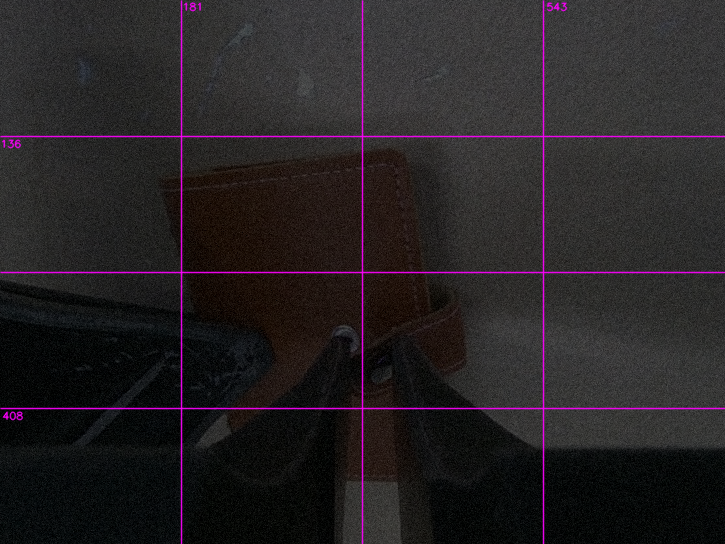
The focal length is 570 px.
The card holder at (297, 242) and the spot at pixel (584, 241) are 79 millimeters apart.
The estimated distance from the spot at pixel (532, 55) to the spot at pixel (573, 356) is 87 millimeters.
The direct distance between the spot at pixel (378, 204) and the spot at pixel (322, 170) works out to 17 millimeters.
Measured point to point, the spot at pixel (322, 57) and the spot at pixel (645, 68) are 82 millimeters apart.
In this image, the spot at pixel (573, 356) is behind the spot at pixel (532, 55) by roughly 27 millimeters.
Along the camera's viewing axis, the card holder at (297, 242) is 158 millimeters out.
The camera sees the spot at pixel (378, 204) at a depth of 148 millimeters.
